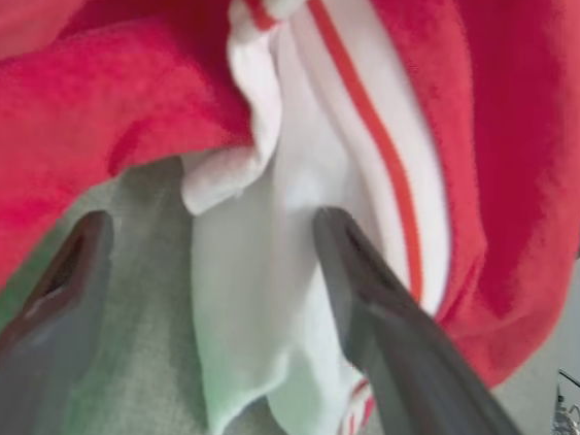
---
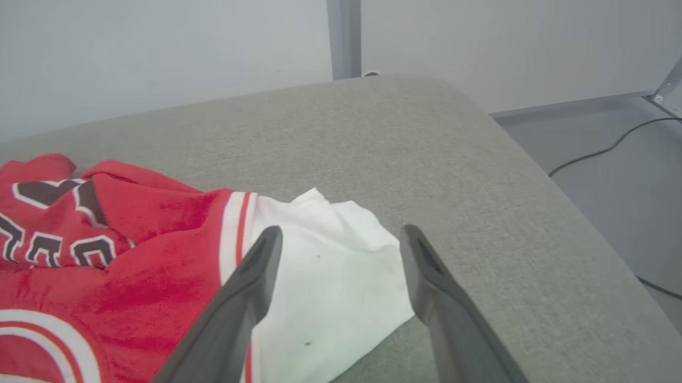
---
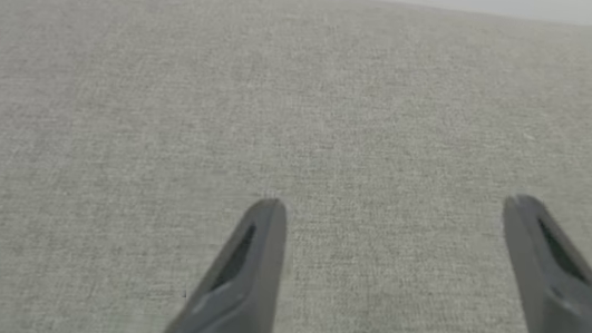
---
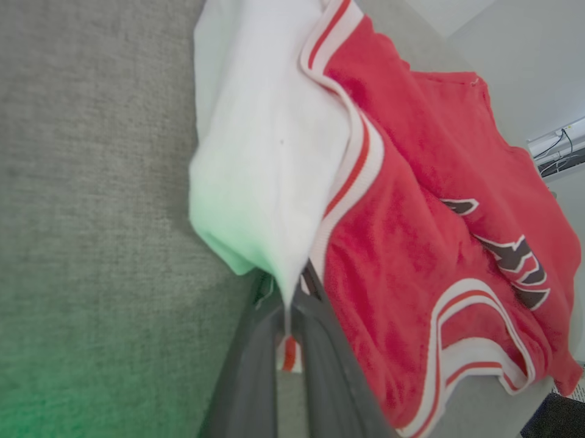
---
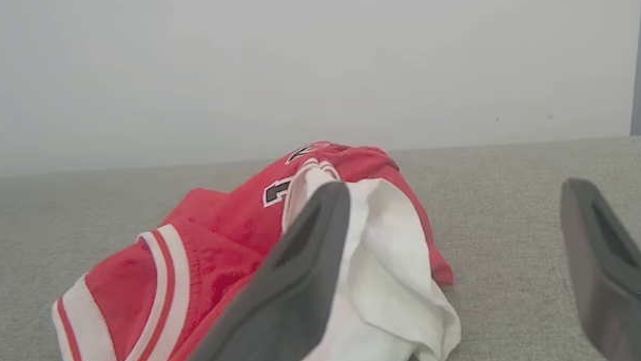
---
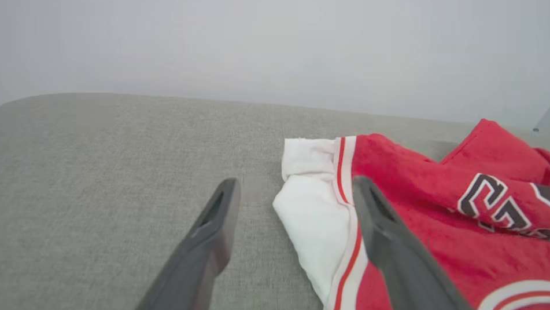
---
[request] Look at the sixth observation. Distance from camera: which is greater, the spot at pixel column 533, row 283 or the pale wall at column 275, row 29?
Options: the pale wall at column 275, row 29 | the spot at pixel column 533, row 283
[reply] the pale wall at column 275, row 29
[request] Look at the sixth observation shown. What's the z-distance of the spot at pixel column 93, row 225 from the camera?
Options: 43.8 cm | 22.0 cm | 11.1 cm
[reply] 22.0 cm
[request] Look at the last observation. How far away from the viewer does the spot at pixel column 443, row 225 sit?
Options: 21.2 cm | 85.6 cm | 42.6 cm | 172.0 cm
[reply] 21.2 cm
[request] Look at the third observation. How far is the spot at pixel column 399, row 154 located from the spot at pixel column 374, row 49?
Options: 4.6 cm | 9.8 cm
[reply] 9.8 cm
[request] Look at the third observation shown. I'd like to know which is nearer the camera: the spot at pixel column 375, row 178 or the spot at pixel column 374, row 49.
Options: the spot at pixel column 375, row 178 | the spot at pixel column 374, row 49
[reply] the spot at pixel column 375, row 178
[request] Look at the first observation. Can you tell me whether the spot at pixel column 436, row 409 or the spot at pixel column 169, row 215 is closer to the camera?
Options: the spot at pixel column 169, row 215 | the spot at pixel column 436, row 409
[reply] the spot at pixel column 436, row 409
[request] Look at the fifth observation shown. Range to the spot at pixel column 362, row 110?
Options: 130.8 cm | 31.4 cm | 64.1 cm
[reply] 64.1 cm
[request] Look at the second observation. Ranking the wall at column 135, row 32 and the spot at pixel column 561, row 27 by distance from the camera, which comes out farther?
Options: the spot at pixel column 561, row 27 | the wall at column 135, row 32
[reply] the spot at pixel column 561, row 27
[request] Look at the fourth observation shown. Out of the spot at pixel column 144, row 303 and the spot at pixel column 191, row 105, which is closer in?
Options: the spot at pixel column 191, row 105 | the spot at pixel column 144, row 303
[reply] the spot at pixel column 144, row 303
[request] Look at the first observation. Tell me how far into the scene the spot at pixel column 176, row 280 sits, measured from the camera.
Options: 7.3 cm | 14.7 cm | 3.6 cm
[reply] 14.7 cm
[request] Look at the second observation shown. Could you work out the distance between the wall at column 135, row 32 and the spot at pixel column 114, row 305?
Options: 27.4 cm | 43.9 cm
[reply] 43.9 cm
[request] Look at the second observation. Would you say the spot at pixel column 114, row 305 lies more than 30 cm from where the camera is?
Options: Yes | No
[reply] No
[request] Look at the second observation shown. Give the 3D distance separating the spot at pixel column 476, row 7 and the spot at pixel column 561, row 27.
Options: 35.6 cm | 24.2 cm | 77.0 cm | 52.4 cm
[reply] 24.2 cm
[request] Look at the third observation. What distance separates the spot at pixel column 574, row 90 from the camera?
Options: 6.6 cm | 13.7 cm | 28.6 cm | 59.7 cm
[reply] 28.6 cm
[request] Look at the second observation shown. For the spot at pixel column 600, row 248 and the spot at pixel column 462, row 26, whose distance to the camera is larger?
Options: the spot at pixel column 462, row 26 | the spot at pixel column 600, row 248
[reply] the spot at pixel column 462, row 26
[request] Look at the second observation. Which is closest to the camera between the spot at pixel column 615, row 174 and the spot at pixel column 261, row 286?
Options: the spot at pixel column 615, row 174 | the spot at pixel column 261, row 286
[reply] the spot at pixel column 261, row 286
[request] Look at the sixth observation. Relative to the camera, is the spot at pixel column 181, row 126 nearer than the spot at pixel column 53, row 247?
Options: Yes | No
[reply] No
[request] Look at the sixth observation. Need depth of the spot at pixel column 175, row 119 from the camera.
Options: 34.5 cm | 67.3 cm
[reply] 34.5 cm
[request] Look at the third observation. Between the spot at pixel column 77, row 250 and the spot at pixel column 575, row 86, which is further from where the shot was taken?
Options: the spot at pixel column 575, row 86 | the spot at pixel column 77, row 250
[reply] the spot at pixel column 575, row 86
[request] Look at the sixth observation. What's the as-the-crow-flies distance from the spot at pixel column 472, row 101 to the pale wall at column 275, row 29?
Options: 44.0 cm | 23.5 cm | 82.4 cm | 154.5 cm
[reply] 44.0 cm
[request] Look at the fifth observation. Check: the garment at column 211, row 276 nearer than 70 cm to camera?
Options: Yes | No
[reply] Yes
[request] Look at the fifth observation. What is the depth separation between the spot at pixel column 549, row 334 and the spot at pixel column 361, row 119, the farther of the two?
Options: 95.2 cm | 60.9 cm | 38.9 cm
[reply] 38.9 cm
